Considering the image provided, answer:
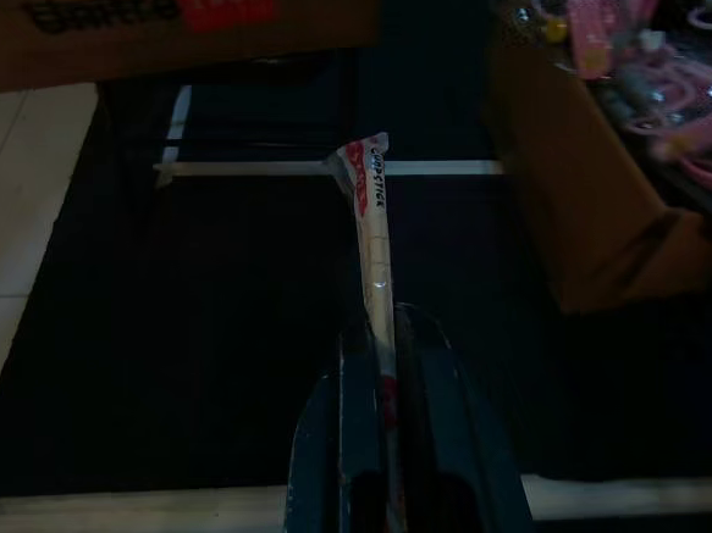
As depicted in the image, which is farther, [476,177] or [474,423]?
[476,177]

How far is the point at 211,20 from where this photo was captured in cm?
49.7

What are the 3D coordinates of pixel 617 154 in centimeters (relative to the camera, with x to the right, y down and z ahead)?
(30.7, -13.2, 58.3)

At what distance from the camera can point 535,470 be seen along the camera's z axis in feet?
2.22

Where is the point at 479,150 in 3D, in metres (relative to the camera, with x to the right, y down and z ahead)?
(0.244, -0.230, 0.978)

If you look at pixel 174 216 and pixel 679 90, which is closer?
pixel 679 90

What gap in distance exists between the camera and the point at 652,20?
0.72 m

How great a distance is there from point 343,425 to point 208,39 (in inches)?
21.36

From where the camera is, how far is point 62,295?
2.639 ft

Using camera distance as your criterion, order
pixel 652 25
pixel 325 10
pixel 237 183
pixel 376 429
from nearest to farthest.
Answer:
pixel 376 429
pixel 325 10
pixel 652 25
pixel 237 183

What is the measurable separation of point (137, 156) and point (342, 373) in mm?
960

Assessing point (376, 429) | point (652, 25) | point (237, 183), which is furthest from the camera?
point (237, 183)

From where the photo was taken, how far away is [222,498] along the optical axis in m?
0.66

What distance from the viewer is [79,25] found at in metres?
0.47

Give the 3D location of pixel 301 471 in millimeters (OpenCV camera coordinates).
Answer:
(-7, 28, 67)

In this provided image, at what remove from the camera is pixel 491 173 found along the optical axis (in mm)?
941

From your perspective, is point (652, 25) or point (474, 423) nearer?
point (474, 423)

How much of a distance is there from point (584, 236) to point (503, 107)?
28.8 cm

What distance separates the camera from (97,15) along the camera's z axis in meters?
0.47

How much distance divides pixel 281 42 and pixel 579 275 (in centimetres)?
50.4

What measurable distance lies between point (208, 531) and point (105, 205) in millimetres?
585

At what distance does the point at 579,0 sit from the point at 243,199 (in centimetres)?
60.1

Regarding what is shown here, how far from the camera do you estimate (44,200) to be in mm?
919
